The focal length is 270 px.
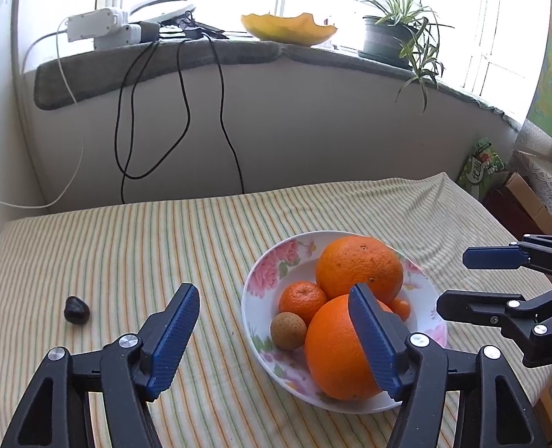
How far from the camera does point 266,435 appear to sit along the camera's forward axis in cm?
14.2

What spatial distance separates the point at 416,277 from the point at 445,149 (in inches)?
25.17

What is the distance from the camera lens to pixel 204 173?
1.545ft

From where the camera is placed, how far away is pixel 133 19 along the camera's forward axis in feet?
1.84

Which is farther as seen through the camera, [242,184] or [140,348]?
[242,184]

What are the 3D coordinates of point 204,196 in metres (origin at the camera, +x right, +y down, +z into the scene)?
(-0.138, -0.054, 0.504)

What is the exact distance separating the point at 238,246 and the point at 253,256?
2.0 centimetres

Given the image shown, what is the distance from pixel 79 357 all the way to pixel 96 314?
0.543ft

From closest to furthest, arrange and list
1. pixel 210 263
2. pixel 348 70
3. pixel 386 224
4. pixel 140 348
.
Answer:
pixel 140 348
pixel 210 263
pixel 386 224
pixel 348 70

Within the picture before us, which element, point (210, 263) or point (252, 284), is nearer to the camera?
point (252, 284)

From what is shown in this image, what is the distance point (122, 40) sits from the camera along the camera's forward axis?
307mm

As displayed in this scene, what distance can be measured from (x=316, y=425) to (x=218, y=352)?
94 millimetres

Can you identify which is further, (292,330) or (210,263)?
(210,263)

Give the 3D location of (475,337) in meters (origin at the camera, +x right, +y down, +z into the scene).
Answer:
(0.212, 0.123, 0.208)

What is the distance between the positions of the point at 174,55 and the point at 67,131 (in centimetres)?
21.7

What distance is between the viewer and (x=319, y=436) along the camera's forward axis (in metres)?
0.14

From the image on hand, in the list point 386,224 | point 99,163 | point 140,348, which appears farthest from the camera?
point 99,163

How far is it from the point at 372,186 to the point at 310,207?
0.13 m

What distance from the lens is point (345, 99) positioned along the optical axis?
471 millimetres

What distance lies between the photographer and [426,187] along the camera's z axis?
430mm

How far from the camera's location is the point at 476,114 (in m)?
0.62

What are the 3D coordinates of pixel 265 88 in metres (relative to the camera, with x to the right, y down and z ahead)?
(-0.017, -0.228, 0.409)

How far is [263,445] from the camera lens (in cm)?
13.6
